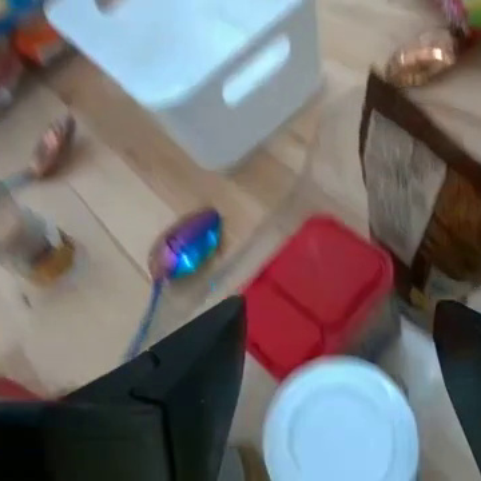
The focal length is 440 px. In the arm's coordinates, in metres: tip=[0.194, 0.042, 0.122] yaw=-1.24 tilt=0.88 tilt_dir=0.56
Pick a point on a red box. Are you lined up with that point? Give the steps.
Red box: pixel (318, 299)
Going straight down, the gripper lands at: (393, 399)
Error right in the picture: about -0.020 m
Error up in the picture: about 0.026 m
Picture right, in the arm's axes = (cos(yaw), sin(yaw)) = (cos(-1.24), sin(-1.24)) = (0.325, -0.946)
Picture up, in the arm's axes = (-sin(yaw), cos(yaw)) = (0.946, 0.325)
Move = error right * picture right + error up * picture up = -0.020 * (0.325, -0.946) + 0.026 * (0.946, 0.325) = (0.018, 0.027) m
New position = tip + move = (0.194, 0.042) + (0.018, 0.027) = (0.212, 0.069) m
Length of the move = sqrt(0.018^2 + 0.027^2) = 0.032 m
Lined up (within 0.02 m)? 0.032 >= 0.02, so no
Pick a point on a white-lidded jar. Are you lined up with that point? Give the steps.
White-lidded jar: pixel (340, 426)
Going straight down, the gripper lands at: (393, 399)
Error right in the picture: about -0.008 m
Error up in the picture: about -0.023 m
Picture right, in the arm's axes = (cos(yaw), sin(yaw)) = (cos(-1.24), sin(-1.24)) = (0.325, -0.946)
Picture up, in the arm's axes = (-sin(yaw), cos(yaw)) = (0.946, 0.325)
Move = error right * picture right + error up * picture up = -0.008 * (0.325, -0.946) + (-0.023) * (0.946, 0.325) = (-0.024, 0.000) m
New position = tip + move = (0.194, 0.042) + (-0.024, 0.000) = (0.170, 0.042) m
Length of the move = sqrt((-0.024)^2 + 0.000^2) = 0.024 m
Lined up (within 0.02 m)? 0.024 >= 0.02, so no
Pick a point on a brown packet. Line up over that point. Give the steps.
Brown packet: pixel (440, 202)
Going straight down, the gripper lands at: (393, 399)
Error right in the picture: about 0.031 m
Error up in the picture: about 0.057 m
Picture right, in the arm's axes = (cos(yaw), sin(yaw)) = (cos(-1.24), sin(-1.24)) = (0.325, -0.946)
Picture up, in the arm's axes = (-sin(yaw), cos(yaw)) = (0.946, 0.325)
Move = error right * picture right + error up * picture up = 0.031 * (0.325, -0.946) + 0.057 * (0.946, 0.325) = (0.064, -0.011) m
New position = tip + move = (0.194, 0.042) + (0.064, -0.011) = (0.258, 0.031) m
Length of the move = sqrt(0.064^2 + (-0.011)^2) = 0.065 m
Already lined up (within 0.02 m)? 0.065 >= 0.02, so no
